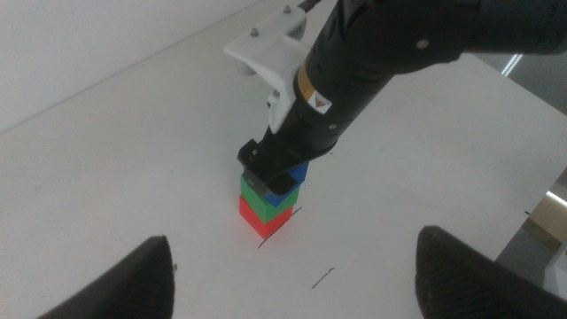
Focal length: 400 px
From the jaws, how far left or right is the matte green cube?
Left: 26 mm.
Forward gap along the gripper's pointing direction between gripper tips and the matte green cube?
300 mm.
